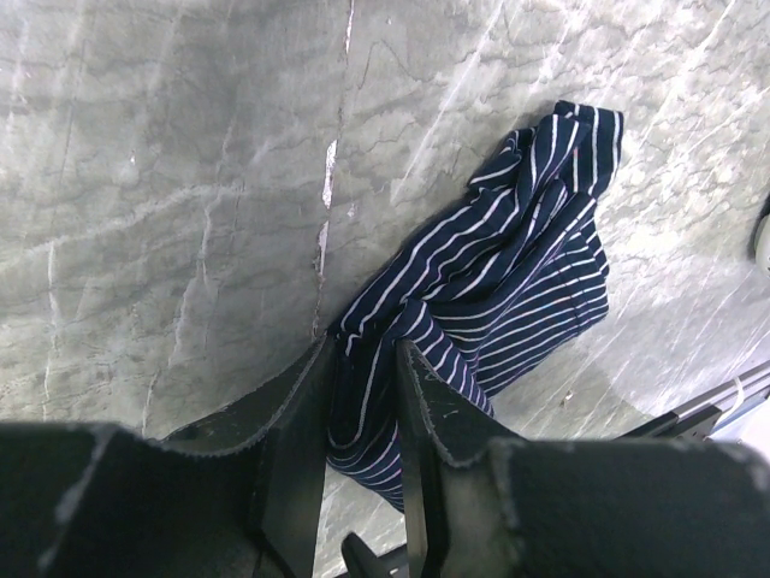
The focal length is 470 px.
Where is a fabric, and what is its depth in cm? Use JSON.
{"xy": [498, 282], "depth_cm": 16.5}
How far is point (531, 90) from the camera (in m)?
0.153
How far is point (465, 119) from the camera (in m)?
0.144
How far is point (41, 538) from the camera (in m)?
0.030
